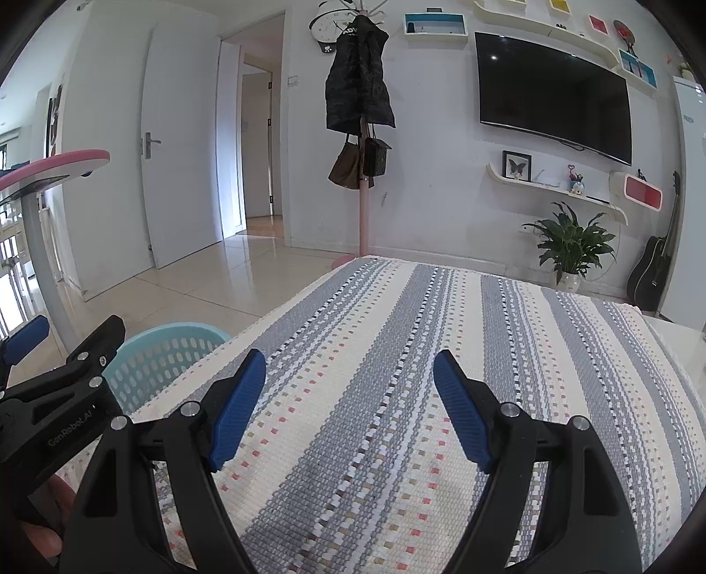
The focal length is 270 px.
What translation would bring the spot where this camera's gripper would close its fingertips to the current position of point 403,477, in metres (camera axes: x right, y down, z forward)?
(0.035, 0.095, 0.023)

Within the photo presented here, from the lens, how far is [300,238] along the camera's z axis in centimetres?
201.1

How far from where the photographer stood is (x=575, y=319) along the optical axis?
12.79 inches

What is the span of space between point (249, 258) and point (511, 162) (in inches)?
72.08

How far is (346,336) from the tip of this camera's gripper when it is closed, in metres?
0.183

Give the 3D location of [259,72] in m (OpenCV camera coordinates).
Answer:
(-1.188, -2.753, 2.529)

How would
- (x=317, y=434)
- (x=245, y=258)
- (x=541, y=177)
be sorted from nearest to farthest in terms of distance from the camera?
(x=317, y=434) → (x=541, y=177) → (x=245, y=258)

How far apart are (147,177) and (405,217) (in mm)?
1863

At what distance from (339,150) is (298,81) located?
657 mm

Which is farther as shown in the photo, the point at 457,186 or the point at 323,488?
the point at 457,186

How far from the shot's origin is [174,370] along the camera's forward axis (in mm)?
442

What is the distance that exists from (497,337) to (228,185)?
8.718 ft

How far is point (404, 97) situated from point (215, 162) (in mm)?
1707

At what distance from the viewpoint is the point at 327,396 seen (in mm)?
227

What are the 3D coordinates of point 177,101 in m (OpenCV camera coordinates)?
(-1.371, -1.460, 1.429)

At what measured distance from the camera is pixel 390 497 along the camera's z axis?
0.138m

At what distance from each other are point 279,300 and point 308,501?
1.176 metres

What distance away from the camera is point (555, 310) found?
35.0cm

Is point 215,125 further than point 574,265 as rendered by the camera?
Yes

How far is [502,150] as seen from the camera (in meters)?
1.268

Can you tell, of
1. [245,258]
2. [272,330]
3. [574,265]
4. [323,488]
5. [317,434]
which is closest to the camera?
[323,488]

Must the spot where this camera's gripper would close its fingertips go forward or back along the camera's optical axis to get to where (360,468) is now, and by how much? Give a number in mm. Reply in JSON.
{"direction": "forward", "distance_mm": 31}

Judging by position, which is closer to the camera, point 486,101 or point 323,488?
point 323,488

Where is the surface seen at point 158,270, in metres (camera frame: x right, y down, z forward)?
(-1.461, -0.129, 1.675)

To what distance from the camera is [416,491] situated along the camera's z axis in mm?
141

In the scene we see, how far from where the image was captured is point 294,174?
1823mm

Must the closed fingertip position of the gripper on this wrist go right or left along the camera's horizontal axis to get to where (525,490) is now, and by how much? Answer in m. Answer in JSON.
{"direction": "right", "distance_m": 0.038}
